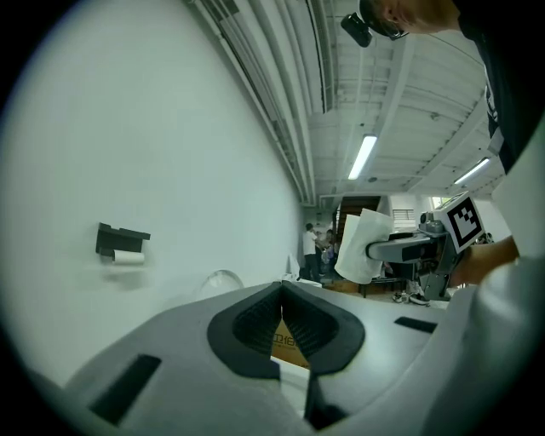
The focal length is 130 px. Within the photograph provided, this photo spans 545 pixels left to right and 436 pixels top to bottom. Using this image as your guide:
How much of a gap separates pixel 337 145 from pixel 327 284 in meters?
3.27

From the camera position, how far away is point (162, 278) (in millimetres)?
421

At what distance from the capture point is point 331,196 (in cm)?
367.6

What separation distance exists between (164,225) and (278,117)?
1.67m

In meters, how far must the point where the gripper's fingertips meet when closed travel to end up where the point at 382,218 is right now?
0.17

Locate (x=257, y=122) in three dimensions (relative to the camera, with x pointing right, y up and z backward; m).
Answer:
(-0.213, 1.119, -1.292)

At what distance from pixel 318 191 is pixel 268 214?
2.71 m

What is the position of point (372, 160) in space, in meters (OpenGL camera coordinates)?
(1.970, 1.168, -2.127)

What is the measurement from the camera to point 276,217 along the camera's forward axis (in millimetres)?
1879

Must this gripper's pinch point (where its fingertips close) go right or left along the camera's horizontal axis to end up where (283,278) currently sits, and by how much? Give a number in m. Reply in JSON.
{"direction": "right", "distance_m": 0.104}

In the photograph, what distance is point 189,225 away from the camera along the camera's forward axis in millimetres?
587

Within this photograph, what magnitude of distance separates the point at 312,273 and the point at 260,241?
2477 millimetres

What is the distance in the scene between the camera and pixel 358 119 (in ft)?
4.75

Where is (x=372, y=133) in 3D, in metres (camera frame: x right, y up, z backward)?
(1.604, 1.404, -1.600)

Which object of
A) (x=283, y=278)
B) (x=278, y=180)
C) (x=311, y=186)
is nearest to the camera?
(x=283, y=278)

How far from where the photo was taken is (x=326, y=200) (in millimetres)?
4050

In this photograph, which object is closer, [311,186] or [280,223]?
[280,223]

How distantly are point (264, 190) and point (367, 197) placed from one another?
3.63 m

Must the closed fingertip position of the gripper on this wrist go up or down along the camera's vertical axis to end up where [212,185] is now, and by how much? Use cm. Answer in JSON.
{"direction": "up", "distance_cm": 25.6}

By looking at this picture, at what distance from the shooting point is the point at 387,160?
6.900ft

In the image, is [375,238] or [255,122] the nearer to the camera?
[375,238]

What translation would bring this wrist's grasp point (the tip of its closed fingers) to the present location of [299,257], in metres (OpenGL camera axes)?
(0.665, -1.094, -3.447)

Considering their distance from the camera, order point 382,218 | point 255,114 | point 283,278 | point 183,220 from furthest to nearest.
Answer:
point 283,278
point 255,114
point 183,220
point 382,218

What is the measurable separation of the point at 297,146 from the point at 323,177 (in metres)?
1.59

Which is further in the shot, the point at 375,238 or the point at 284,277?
the point at 284,277

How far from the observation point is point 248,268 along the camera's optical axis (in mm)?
1120

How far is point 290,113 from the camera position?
1232 mm
